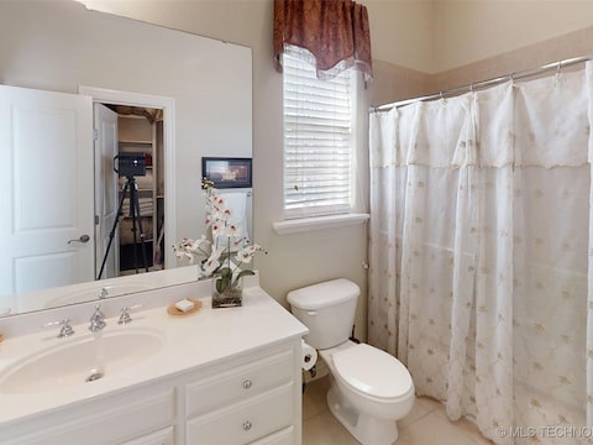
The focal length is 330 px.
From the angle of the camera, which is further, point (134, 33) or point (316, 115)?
point (316, 115)

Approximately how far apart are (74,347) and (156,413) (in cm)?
45

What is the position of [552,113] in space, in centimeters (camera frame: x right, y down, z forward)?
(115, -49, 149)

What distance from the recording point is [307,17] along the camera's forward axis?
5.89ft

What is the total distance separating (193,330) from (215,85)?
1.16 metres

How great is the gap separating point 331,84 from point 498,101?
3.19ft

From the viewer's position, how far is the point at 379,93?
7.51 ft

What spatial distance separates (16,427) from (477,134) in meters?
2.11

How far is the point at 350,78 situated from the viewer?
2.19m

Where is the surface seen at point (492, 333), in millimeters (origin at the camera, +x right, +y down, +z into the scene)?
(1008, 571, 1706)

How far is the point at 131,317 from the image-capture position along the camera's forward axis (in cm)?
139

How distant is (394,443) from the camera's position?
1.72 m

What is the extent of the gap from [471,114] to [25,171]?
203cm

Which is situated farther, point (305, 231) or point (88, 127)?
point (305, 231)

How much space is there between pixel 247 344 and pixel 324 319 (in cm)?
73

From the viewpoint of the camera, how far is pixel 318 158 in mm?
2111

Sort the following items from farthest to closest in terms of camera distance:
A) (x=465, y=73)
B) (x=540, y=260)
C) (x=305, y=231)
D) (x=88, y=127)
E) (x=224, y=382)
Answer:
(x=465, y=73) → (x=305, y=231) → (x=540, y=260) → (x=88, y=127) → (x=224, y=382)

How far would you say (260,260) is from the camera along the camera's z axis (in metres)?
1.84

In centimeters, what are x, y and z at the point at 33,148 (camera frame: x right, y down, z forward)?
(-102, -28, 125)

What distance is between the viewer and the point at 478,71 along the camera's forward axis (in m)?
2.27

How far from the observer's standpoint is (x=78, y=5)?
4.34 ft

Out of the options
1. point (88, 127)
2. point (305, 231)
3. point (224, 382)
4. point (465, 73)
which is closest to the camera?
point (224, 382)
